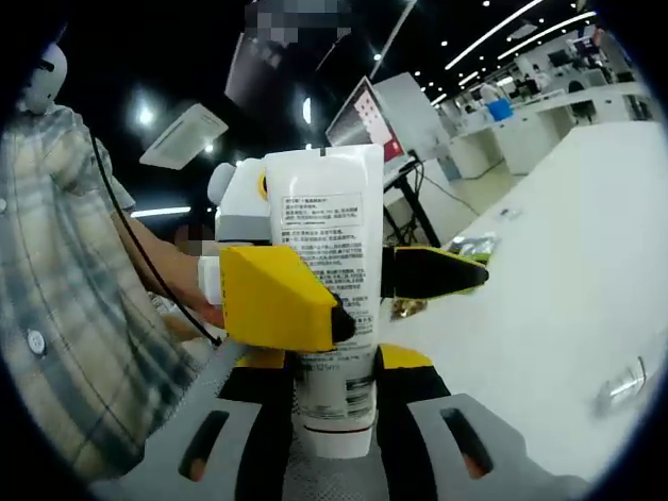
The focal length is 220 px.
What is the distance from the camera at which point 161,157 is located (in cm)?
189.7

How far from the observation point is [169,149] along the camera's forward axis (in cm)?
189.4

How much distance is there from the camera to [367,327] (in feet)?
0.317

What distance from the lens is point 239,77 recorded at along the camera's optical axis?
0.589 metres

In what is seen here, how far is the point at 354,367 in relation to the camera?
0.318ft

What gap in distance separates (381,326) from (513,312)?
0.668 ft

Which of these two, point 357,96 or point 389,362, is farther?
point 357,96

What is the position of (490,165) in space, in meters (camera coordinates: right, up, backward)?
(2.573, 1.388, -2.842)

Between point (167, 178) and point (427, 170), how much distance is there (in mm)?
3545

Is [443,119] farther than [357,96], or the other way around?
[443,119]

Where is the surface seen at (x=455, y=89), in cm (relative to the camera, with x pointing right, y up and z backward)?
(296.0, 389.2, -382.3)

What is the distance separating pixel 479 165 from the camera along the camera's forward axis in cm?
286.1

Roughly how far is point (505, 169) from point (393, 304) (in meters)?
3.452

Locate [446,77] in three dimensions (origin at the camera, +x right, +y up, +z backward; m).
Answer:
(2.714, 4.181, -3.713)

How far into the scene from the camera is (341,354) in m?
0.096

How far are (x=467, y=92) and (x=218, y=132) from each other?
5.427 meters

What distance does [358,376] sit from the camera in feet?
0.319

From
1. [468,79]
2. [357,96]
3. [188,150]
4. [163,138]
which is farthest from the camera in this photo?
[468,79]

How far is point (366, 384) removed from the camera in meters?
0.098

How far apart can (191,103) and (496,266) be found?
101.34 inches

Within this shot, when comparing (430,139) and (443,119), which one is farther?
(430,139)

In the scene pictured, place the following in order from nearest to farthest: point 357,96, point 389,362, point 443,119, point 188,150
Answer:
point 389,362, point 357,96, point 188,150, point 443,119

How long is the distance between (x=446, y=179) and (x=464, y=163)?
5.770 feet
